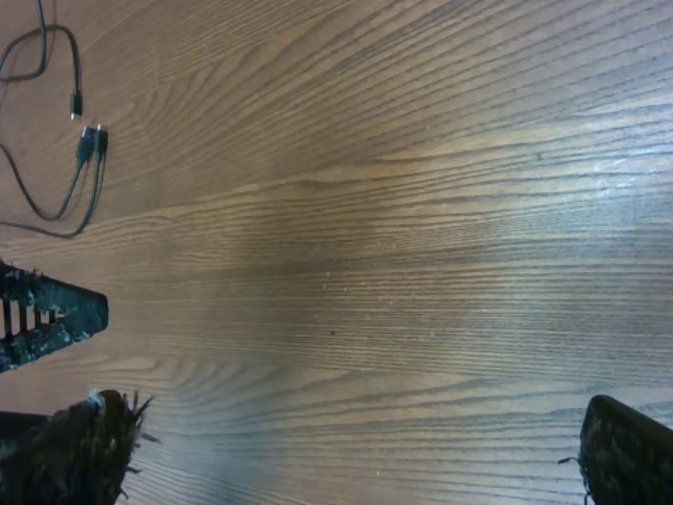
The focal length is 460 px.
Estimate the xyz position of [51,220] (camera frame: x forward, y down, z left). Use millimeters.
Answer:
(620, -42, 376)

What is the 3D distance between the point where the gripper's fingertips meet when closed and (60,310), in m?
0.14

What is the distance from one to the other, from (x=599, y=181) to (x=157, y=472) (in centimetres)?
53.1

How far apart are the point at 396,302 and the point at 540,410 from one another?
0.395 feet

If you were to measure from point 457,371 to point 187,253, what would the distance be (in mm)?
293

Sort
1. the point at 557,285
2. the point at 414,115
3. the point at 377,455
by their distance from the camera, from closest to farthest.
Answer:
1. the point at 557,285
2. the point at 414,115
3. the point at 377,455

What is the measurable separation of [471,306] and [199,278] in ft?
0.90

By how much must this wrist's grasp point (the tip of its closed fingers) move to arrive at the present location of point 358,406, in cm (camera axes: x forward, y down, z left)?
(26.9, 8.9, -1.2)

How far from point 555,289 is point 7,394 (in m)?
0.81

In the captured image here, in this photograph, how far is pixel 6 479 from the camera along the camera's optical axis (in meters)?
0.06

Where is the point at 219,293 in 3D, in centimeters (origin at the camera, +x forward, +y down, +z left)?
(44.6, 4.0, 11.2)

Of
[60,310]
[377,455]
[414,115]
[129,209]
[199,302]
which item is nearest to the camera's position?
[60,310]

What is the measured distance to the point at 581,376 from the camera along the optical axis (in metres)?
0.27

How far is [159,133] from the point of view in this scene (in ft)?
1.58

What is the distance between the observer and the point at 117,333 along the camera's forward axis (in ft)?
1.80

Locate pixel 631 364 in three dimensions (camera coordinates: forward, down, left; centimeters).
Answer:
(25.3, 6.5, -17.2)

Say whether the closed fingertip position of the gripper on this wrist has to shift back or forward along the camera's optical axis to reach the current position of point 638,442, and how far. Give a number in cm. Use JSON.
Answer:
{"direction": "back", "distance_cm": 1.9}

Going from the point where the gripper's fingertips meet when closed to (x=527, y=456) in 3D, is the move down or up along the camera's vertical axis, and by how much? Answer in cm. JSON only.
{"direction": "down", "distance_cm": 10.0}

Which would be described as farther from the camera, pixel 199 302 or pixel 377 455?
pixel 199 302

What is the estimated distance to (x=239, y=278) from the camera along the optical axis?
1.409 ft

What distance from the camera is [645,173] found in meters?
0.24

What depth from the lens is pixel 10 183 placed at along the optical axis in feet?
2.23

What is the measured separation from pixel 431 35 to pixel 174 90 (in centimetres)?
27.5

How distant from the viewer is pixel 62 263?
0.61 metres

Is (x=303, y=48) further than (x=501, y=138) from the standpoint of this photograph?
Yes

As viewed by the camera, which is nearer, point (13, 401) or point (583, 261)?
point (583, 261)

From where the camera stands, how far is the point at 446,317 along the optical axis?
316 millimetres
